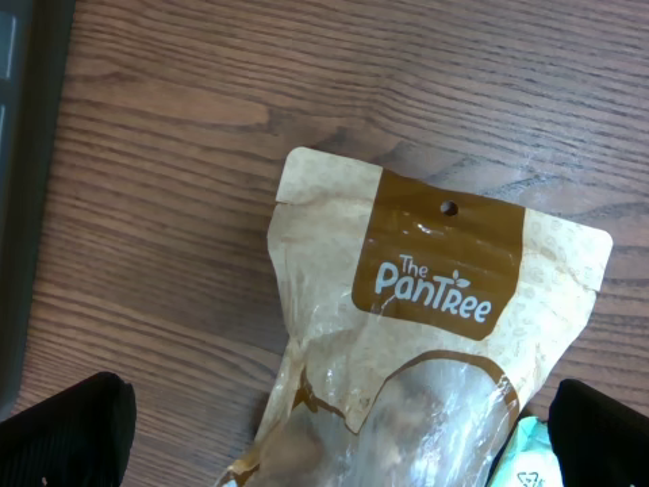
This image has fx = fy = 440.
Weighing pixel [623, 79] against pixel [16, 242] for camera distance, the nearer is pixel [623, 79].
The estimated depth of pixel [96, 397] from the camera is 3 in.
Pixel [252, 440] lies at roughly 9 in from the camera.
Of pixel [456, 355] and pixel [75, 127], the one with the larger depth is pixel [75, 127].
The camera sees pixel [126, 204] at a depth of 9 in.
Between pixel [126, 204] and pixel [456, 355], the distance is 7 in.
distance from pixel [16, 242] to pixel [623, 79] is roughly 12 in
